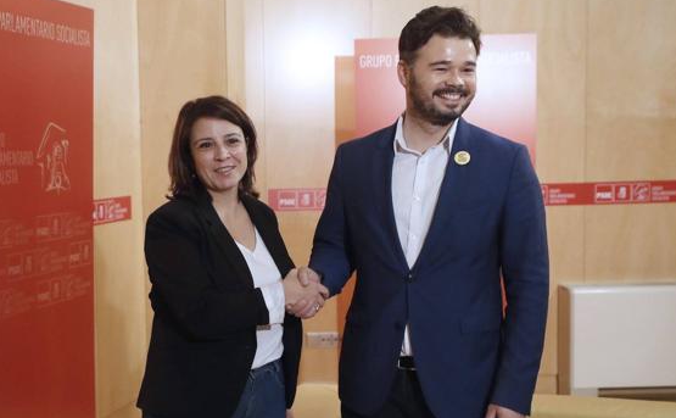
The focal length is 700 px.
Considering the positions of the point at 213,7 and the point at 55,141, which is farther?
the point at 213,7

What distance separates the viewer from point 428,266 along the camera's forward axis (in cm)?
191

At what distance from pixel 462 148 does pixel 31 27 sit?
180 centimetres

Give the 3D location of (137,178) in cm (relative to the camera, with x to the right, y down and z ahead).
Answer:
(-129, -19, 452)

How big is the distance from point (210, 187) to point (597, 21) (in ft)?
11.0

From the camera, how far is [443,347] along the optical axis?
1.92m

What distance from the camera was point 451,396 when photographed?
1905mm

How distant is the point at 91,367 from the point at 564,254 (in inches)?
118

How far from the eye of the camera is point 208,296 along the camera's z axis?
191 centimetres

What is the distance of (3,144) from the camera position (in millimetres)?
2626

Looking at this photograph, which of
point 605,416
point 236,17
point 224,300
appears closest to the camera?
point 224,300

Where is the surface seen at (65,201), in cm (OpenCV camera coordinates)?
(-115, -3, 298)

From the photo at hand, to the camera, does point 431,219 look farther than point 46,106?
No

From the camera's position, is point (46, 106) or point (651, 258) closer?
point (46, 106)

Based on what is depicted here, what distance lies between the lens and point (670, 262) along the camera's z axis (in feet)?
15.2

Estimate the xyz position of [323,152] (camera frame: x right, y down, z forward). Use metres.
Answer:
(-0.10, -0.37, 4.62)

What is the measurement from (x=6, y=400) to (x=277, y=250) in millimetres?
1326

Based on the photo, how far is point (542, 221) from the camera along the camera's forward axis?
193 cm

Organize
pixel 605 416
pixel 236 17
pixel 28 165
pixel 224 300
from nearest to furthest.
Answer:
1. pixel 224 300
2. pixel 28 165
3. pixel 605 416
4. pixel 236 17

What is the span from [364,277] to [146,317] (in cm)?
298

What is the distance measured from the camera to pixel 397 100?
170 inches

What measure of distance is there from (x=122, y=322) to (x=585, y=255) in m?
3.01

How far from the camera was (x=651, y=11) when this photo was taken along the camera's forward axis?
14.7 feet
